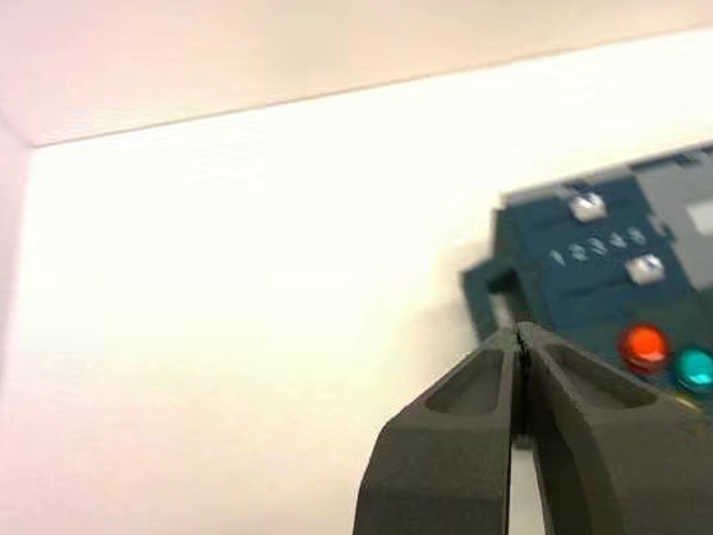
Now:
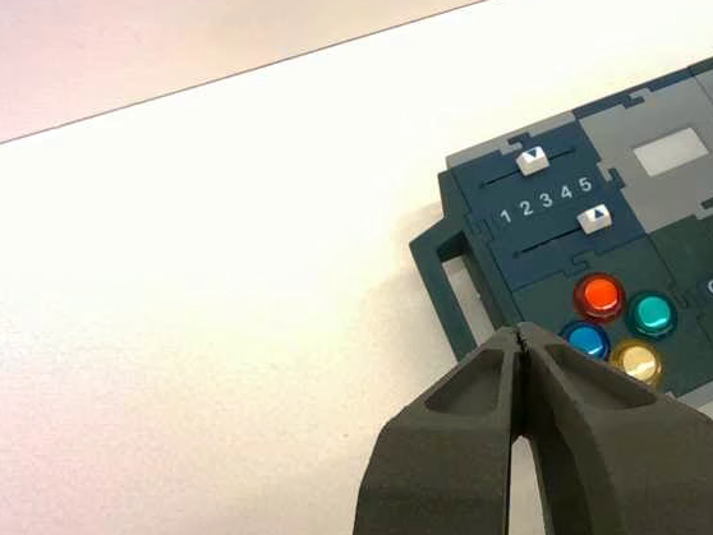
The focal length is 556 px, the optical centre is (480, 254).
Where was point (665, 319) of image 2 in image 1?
[710, 377]
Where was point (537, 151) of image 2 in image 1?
[592, 198]
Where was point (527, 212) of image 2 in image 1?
[578, 256]
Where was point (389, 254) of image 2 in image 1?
[435, 283]
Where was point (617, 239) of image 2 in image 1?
[666, 291]
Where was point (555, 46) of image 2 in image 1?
[611, 105]
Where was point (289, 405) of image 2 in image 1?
[318, 423]
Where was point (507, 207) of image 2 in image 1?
[560, 249]
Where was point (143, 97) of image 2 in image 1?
[215, 111]
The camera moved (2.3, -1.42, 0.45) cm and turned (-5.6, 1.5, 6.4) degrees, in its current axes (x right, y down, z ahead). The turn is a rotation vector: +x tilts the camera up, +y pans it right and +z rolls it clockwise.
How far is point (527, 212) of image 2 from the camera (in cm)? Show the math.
Same point in image 1: (578, 256)
Lens distortion: small
Without the rotation = (578, 256) rotated by (5.6, -1.5, -6.4) degrees = (560, 192)
Parallax in x = 560 - 527 = 33 px
Pixels from centre = 560 - 480 = 80 px
Depth = (focal length × move right - pixels from centre × move ahead) / parallax = (556 × 2.3 - 80 × 0.45) / 33 = (1278.8 - 36) / 33 = 1242.8 / 33 = 37.7 cm
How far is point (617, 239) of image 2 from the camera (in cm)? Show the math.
Same point in image 1: (666, 291)
Lens distortion: small
Without the rotation = (666, 291) rotated by (5.6, -1.5, -6.4) degrees = (650, 217)
Parallax in x = 650 - 617 = 33 px
Pixels from centre = 650 - 480 = 170 px
Depth = (focal length × move right - pixels from centre × move ahead) / parallax = (556 × 2.3 - 170 × 0.45) / 33 = (1278.8 - 76.5) / 33 = 1202.3 / 33 = 36.4 cm
